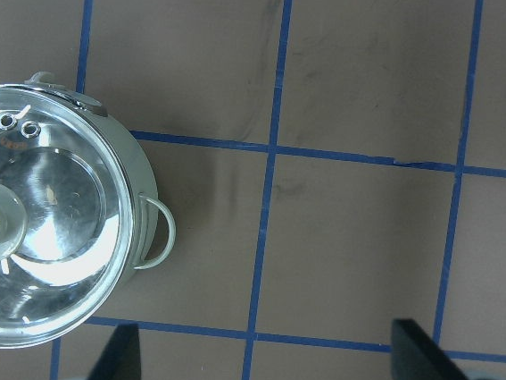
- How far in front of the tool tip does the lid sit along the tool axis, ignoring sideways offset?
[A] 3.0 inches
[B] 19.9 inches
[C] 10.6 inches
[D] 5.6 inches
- [C] 10.6 inches
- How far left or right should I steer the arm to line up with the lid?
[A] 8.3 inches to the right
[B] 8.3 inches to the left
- [B] 8.3 inches to the left
